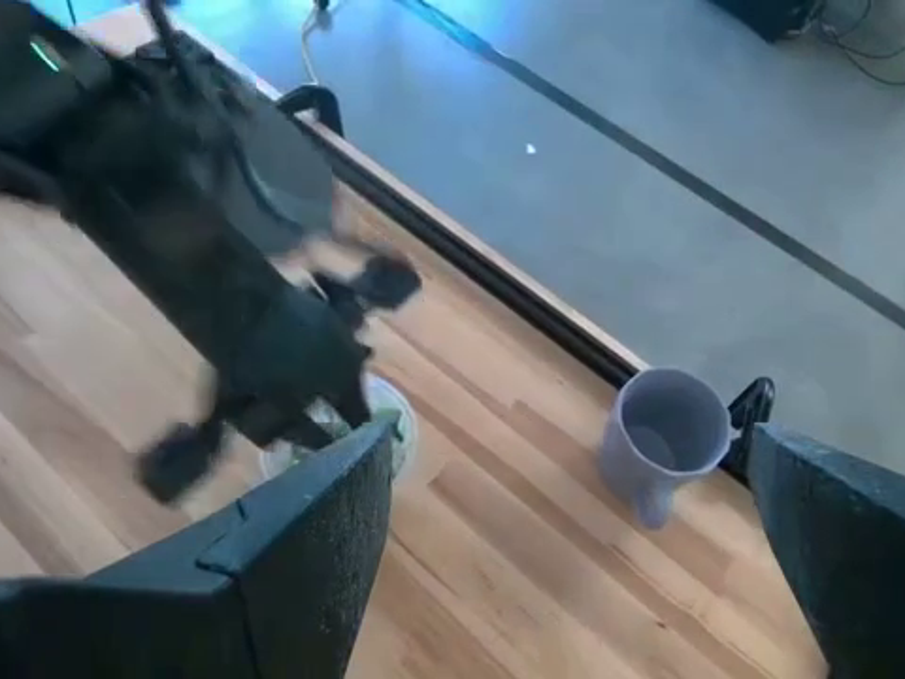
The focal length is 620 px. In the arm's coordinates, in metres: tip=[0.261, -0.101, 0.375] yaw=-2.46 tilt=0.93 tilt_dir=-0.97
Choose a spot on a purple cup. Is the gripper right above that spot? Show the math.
Purple cup: at (666, 444)
Spot straight below the gripper: (480, 657)
Gap right in the image: about 0.147 m
Gap up in the image: about 0.158 m
Image right, in the arm's axes = (cos(yaw), sin(yaw)) = (cos(-2.46), sin(-2.46)) = (-0.777, -0.630)
Image up, in the arm's axes = (-sin(yaw), cos(yaw)) = (0.630, -0.777)
Move = gap right * image right + gap up * image up = 0.147 * (-0.777, -0.630) + 0.158 * (0.630, -0.777) = (-0.015, -0.215) m
Goal = tip + move = (0.261, -0.101) + (-0.015, -0.215) = (0.246, -0.316) m
Length of the move = sqrt((-0.015)^2 + (-0.215)^2) = 0.216 m
Lined up (within 0.02 m)? 0.216 >= 0.02, so no
